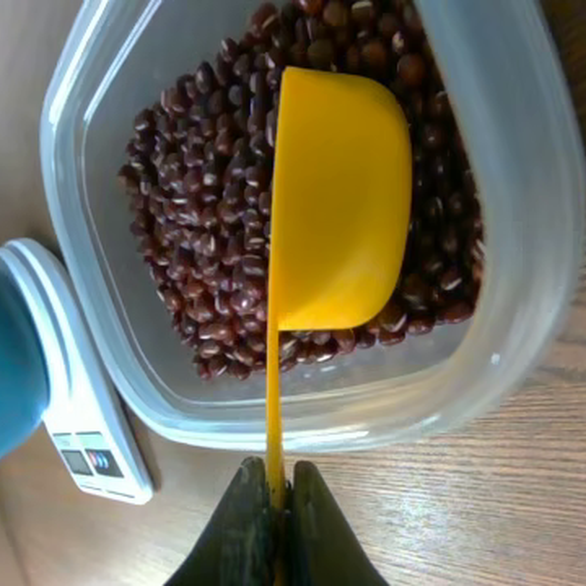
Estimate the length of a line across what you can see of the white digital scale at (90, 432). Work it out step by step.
Actual span ≈ 21.4 cm
Edges: (11, 241), (117, 498)
Apparent span = √((117 − 11)² + (498 − 241)²) = 278 px
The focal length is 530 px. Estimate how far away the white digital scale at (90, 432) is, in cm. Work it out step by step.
Distance from the camera = focal length × actual span ÷ apparent span = 530 × 21.4 ÷ 278 = 40.8 cm
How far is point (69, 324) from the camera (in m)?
0.374
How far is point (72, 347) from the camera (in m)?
0.375
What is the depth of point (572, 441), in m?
0.147
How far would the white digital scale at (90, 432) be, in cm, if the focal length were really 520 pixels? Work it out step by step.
Distance from the camera = focal length × actual span ÷ apparent span = 520 × 21.4 ÷ 278 = 40.0 cm
